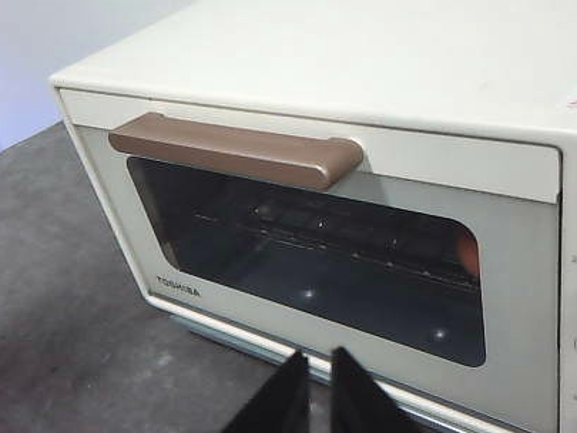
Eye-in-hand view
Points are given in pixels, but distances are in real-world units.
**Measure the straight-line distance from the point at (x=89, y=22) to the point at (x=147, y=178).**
Roughly 22.3 in

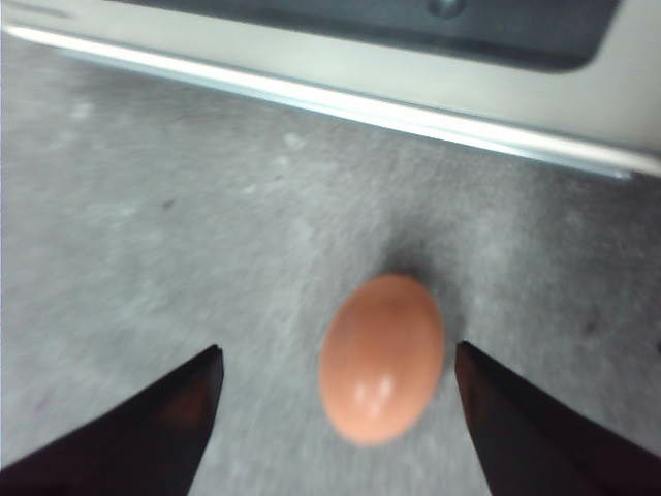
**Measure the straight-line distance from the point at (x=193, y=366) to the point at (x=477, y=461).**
Roughly 4.8 in

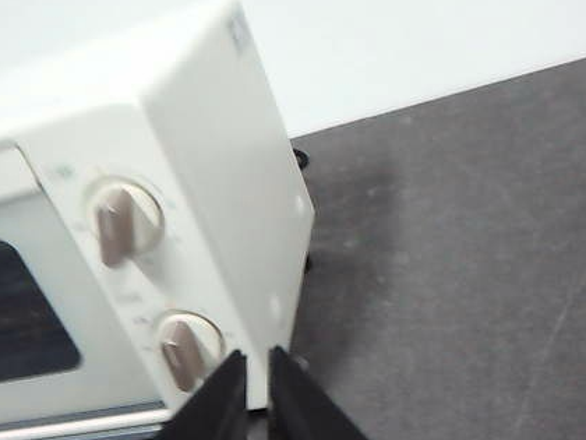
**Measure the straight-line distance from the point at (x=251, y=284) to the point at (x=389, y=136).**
Roughly 15.2 in

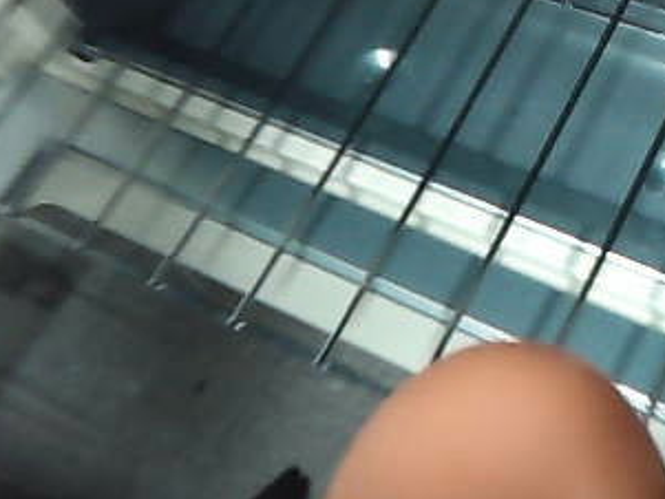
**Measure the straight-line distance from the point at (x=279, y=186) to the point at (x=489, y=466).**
Roughly 9.3 in

